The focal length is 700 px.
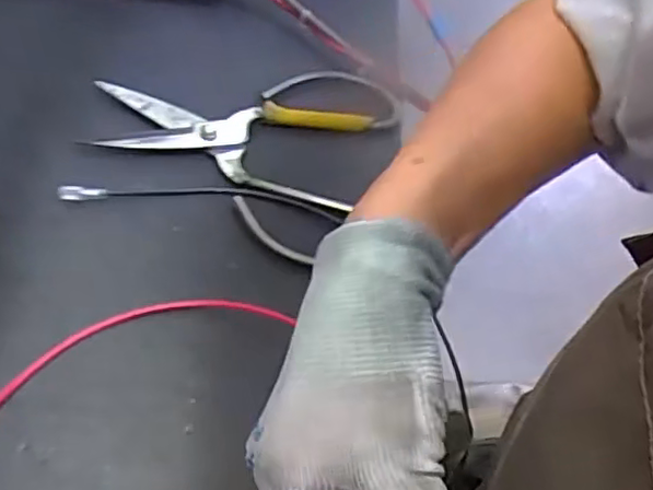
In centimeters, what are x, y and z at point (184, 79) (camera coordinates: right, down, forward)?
(-9.7, -11.2, 48.6)

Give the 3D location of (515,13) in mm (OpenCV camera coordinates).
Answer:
(90, -110, 350)

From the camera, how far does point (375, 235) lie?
253 mm

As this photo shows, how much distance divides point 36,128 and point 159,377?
18.9 cm

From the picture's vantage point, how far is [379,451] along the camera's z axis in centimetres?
22.6

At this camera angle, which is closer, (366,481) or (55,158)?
(366,481)

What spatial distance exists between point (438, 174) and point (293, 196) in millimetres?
152

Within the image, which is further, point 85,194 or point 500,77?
point 85,194

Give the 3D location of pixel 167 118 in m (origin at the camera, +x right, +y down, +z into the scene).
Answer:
(-0.100, -0.079, 0.447)

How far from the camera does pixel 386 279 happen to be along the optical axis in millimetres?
243

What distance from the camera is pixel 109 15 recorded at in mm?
504

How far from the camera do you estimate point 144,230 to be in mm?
408

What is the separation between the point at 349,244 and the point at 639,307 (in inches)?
3.86

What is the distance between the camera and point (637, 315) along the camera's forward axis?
195 millimetres

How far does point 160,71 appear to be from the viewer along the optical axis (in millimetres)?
482

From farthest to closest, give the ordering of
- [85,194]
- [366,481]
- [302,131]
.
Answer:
[302,131]
[85,194]
[366,481]

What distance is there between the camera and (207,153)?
1.422ft

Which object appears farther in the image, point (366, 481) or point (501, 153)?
point (501, 153)

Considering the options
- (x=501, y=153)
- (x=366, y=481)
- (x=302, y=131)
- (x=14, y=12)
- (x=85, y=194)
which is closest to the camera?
(x=366, y=481)

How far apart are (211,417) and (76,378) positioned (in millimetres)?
72

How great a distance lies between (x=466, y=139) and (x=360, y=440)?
133 mm

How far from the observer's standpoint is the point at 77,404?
34.0cm
